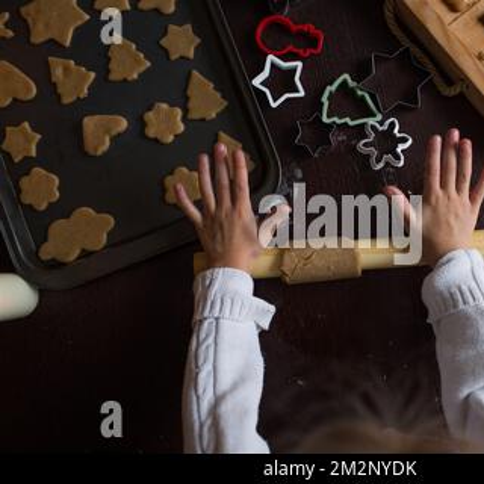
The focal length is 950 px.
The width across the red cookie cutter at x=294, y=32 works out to 3.7 cm.
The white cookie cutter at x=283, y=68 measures 5.3 cm across.
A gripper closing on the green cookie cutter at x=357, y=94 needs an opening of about 4.6 cm.
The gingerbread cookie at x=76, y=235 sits 97.2 cm from the camera.
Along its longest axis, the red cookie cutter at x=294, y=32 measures 7.4 cm.
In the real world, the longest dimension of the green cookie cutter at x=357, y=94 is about 6.7 cm.
